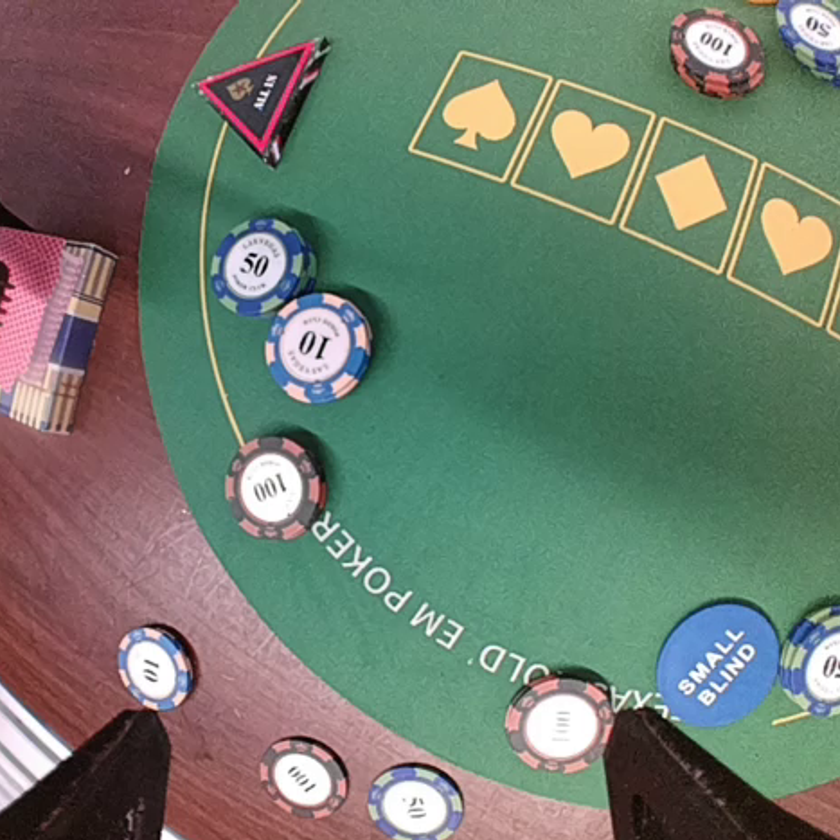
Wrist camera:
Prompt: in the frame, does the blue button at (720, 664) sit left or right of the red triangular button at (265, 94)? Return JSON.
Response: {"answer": "right"}

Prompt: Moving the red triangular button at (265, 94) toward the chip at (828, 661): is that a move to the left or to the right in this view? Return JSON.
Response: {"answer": "right"}

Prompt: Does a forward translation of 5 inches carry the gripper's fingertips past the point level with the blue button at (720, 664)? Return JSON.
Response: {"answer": true}

